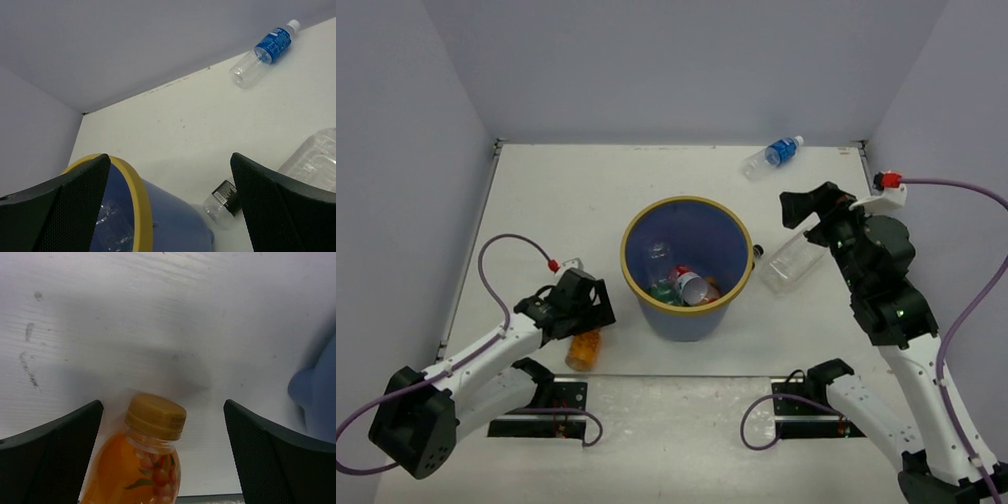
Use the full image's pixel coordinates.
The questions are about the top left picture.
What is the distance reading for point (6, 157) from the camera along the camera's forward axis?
73.6 centimetres

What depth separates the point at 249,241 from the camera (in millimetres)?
397

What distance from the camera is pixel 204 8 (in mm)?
550

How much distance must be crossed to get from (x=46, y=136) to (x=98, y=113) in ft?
0.772

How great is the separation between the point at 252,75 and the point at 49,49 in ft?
2.205

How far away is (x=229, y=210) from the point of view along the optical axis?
393 mm

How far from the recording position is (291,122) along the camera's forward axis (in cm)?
45.6

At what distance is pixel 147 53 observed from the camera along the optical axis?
0.693 metres

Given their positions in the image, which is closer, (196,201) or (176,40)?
(196,201)

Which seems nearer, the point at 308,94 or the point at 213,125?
the point at 308,94

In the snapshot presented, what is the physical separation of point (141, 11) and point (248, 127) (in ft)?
1.400

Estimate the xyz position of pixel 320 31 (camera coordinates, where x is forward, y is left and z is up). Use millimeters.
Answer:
(519, -376, 248)

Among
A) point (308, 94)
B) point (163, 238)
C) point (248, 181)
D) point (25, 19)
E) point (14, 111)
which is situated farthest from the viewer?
point (14, 111)

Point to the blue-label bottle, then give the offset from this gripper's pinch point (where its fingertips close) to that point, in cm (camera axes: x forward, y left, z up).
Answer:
[265,49], offset (36.4, -23.5, 21.6)

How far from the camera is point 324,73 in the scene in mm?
465

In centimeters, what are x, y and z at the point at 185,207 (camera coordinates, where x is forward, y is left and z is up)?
(38.8, -2.5, -14.7)

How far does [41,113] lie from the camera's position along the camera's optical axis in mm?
882

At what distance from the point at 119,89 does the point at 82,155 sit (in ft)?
1.024
